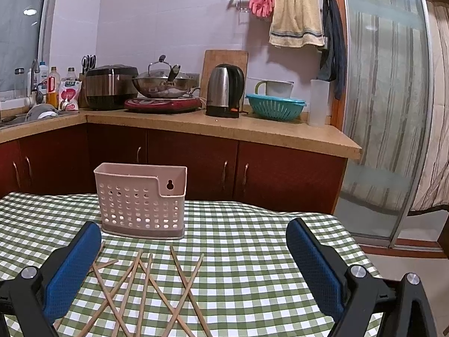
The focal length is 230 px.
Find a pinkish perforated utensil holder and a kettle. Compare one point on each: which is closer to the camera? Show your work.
Pinkish perforated utensil holder: pixel (142, 200), depth ≈ 43.5 cm
Kettle: pixel (227, 79), depth ≈ 91.0 cm
Comparison: 43.5 < 91.0
Closer: pinkish perforated utensil holder
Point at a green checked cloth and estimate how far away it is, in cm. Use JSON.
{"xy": [266, 323], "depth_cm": 26.2}
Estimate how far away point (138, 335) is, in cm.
23.6
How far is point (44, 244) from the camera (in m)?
0.392
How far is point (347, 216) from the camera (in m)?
1.347
